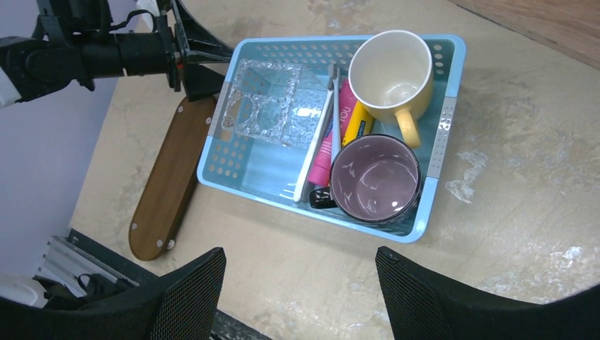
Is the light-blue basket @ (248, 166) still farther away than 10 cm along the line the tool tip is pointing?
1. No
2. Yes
2. Yes
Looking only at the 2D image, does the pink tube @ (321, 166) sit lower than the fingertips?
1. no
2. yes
1. no
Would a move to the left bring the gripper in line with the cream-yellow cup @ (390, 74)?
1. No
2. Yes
1. No
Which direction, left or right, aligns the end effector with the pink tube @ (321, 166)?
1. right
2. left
1. right
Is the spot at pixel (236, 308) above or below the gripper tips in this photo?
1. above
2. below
2. below
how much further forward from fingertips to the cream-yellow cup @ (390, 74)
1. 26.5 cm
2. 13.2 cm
1. 26.5 cm
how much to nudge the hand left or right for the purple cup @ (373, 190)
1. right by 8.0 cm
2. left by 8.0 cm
1. right by 8.0 cm
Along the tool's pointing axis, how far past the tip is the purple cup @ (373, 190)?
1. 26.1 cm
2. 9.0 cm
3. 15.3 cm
3. 15.3 cm
